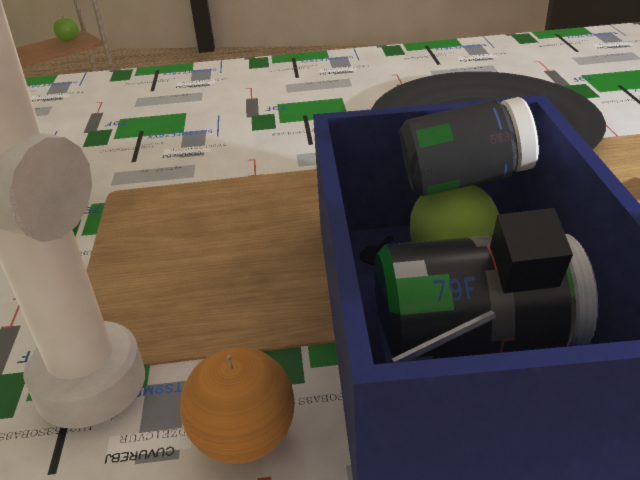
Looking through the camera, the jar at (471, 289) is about 41.4 centimeters away.
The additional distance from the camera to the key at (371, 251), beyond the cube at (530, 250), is 19.2 centimeters.
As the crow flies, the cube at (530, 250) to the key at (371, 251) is 20.8 centimeters.
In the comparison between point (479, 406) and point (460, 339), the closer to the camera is point (479, 406).
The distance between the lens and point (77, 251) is 40.2 centimeters.
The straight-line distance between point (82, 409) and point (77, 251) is 10.9 centimeters.
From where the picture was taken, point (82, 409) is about 43.0 centimeters away.
